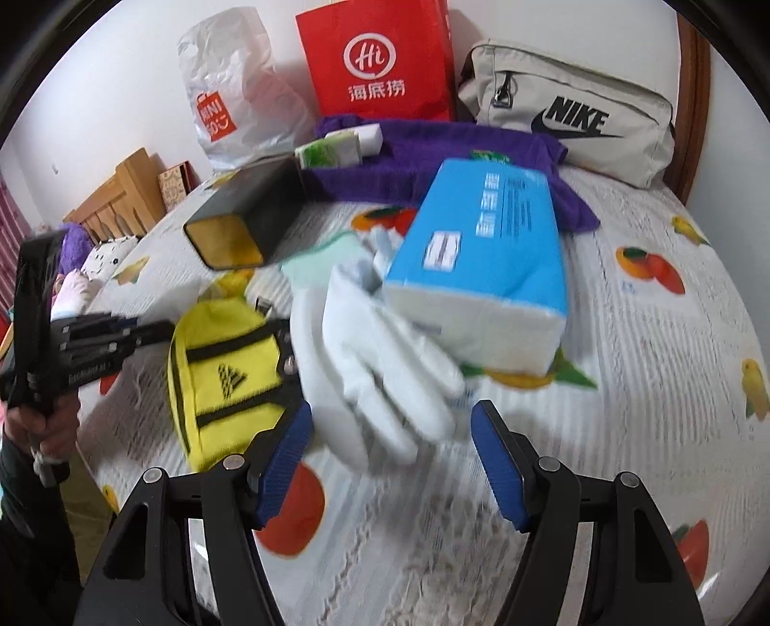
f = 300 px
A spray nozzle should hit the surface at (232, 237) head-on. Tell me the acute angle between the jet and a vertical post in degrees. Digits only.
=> 89
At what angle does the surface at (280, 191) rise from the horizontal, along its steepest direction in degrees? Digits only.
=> 89
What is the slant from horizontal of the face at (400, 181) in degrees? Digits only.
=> 84
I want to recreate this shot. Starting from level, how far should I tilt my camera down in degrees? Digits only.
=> 49
